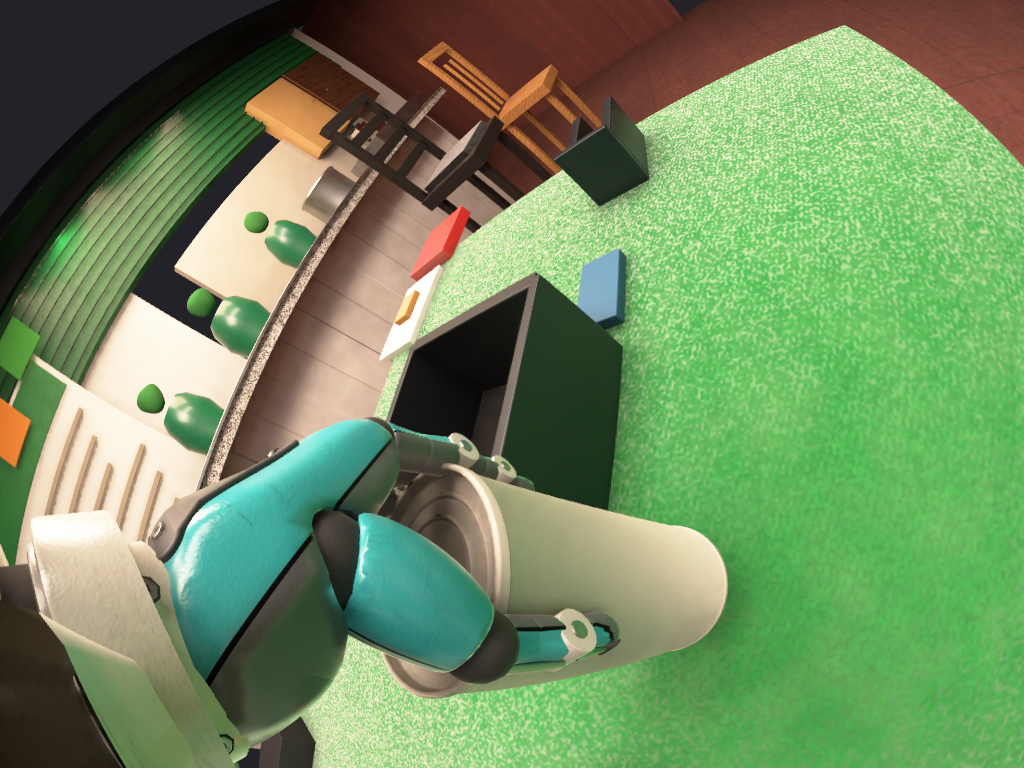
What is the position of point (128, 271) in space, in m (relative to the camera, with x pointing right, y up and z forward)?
(-2.091, 0.613, 1.410)

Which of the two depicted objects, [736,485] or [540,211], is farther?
[540,211]

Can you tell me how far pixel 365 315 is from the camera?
1907 millimetres

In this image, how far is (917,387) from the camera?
144 millimetres

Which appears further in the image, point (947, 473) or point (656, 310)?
point (656, 310)

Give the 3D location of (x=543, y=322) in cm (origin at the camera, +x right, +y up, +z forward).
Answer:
(2.2, 4.2, 27.2)

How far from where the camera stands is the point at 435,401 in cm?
41.2

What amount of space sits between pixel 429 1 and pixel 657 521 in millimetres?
4820

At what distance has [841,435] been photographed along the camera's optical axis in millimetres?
175

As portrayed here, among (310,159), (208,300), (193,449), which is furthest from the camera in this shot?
(310,159)

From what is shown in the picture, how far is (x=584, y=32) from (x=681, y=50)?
125.6 centimetres

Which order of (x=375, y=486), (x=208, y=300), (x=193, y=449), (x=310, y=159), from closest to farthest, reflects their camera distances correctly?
(x=375, y=486)
(x=193, y=449)
(x=208, y=300)
(x=310, y=159)

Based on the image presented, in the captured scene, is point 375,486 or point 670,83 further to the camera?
point 670,83

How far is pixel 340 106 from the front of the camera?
2.44m

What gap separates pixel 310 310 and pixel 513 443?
1.80 meters

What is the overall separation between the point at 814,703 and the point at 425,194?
5.834 ft

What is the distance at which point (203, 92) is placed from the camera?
1.71 meters

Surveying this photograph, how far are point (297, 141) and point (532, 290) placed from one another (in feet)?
9.86

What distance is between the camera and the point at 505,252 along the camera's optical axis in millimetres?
628

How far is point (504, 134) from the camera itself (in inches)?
59.07

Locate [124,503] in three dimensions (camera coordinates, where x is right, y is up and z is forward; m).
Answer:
(-1.773, -0.547, 1.163)

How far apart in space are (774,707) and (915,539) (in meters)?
0.11

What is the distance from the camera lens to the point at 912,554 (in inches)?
4.54
